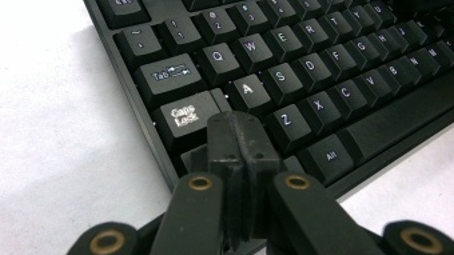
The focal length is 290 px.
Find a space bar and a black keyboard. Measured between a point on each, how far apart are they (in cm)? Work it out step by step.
Space bar: at (389, 126), depth ≈ 13.6 cm
Black keyboard: at (274, 39), depth ≈ 14.0 cm
Difference across the image ≈ 6.8 cm
Depth difference = 14.0 − 13.6 = 0.4 cm
Distance = √(difference across the image² + depth difference²) = √(6.8² + 0.4²) = 6.8 cm
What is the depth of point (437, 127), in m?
0.15
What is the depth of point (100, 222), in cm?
10.5
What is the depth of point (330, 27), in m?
0.15
